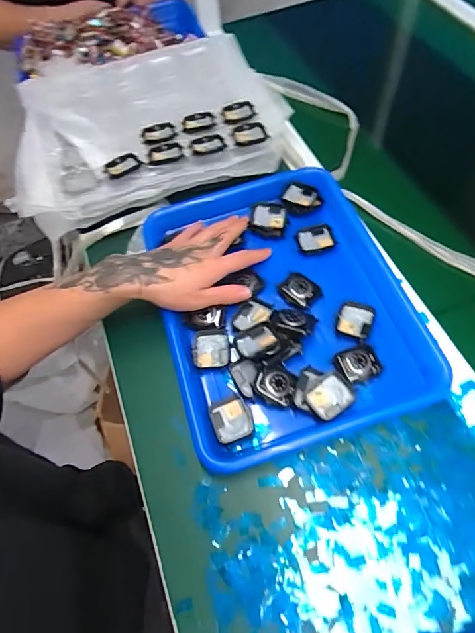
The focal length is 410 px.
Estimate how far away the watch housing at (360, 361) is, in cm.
41.0
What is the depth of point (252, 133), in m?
0.538
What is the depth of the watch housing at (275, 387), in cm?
40.3
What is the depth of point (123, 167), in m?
0.520
